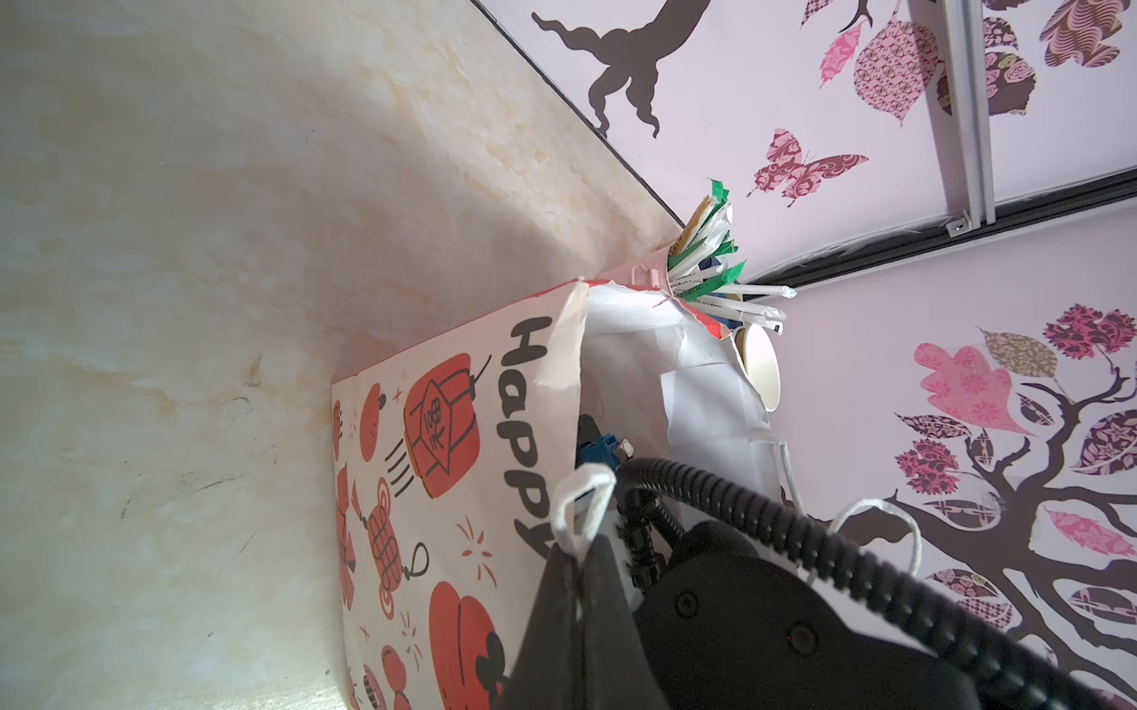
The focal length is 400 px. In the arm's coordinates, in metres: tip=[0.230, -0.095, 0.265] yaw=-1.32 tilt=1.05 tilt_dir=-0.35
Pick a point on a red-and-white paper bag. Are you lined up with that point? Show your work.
Red-and-white paper bag: at (443, 462)
Going straight down, the gripper lands at: (305, 515)
Error right in the image ≈ 0.000 m
Error up in the image ≈ 0.026 m
Image right, in the arm's axes = (cos(yaw), sin(yaw)) = (cos(-1.32), sin(-1.32)) = (0.248, -0.969)
Image up, in the arm's axes = (-sin(yaw), cos(yaw)) = (0.969, 0.248)
Move = error right × image right + error up × image up = 0.000 × (0.248, -0.969) + 0.026 × (0.969, 0.248) = (0.025, 0.006) m
New position = tip + move = (0.230, -0.095) + (0.025, 0.006) = (0.255, -0.089) m
Distance to move = √(0.025² + 0.006²) = 0.026 m
Lined up (within 0.02 m)? 0.026 ≥ 0.02, so no
